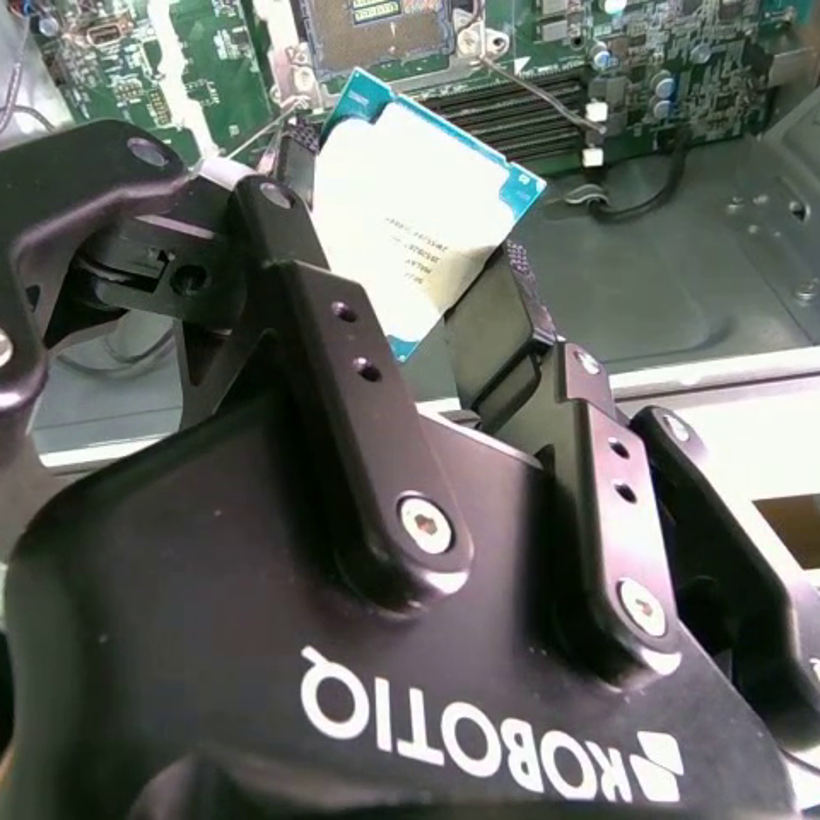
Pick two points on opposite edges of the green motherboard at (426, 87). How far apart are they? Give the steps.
Physical size ~ 30.5 cm
Edges: (58, 87), (771, 87)
Apparent size = 771 - 58 = 713 px
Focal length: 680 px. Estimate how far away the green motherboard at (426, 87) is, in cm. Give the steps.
Distance from the camera = focal length * physical size / apparent size = 680 * 30.5 / 713 = 29.1 cm
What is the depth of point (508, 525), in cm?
7.6
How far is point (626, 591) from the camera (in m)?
0.068
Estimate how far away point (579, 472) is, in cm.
8.2
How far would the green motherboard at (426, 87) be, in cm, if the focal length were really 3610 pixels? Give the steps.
Distance from the camera = focal length * physical size / apparent size = 3610 * 30.5 / 713 = 154.4 cm
